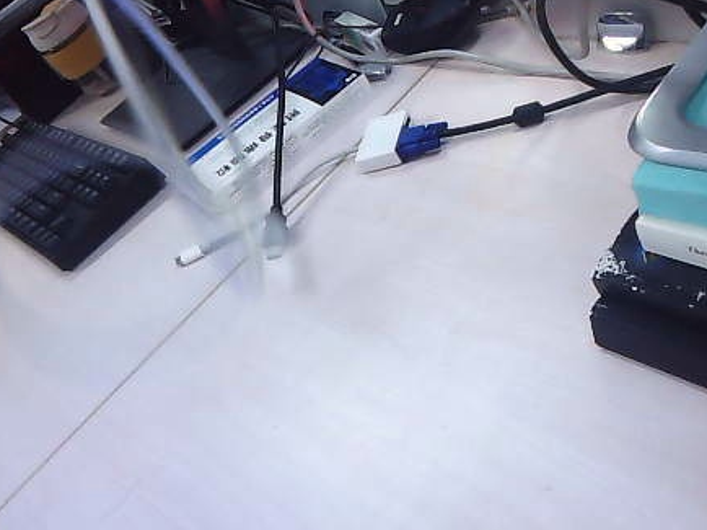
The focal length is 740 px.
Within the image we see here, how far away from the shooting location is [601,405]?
1.240ft

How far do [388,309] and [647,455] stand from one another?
0.667ft

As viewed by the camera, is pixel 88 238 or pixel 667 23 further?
pixel 88 238

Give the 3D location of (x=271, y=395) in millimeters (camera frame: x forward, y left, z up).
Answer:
(497, 54, -87)

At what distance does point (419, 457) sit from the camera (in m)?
0.410

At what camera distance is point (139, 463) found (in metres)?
0.510

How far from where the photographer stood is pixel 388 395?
450 millimetres

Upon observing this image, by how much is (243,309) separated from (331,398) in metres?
0.137

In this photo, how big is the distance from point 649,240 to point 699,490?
12.0 cm

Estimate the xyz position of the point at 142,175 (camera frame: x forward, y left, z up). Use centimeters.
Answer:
(76.3, 21.0, 9.0)

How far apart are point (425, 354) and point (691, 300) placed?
6.65 inches

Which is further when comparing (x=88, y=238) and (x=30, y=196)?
(x=30, y=196)

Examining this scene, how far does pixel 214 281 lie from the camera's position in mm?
621

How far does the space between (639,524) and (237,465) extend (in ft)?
0.803

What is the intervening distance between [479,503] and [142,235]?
47.0 centimetres

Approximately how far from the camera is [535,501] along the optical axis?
0.360 m

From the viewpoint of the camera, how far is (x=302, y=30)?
86.2 cm

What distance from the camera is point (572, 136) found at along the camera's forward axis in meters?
0.539

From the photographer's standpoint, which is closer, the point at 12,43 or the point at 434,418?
the point at 434,418

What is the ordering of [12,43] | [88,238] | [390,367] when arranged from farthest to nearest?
[12,43] > [88,238] > [390,367]

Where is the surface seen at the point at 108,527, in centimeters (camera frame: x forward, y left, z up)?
(48.3, 15.4, -16.6)

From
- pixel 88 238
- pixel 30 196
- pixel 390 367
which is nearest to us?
pixel 390 367

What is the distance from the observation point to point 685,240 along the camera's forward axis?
34.4cm
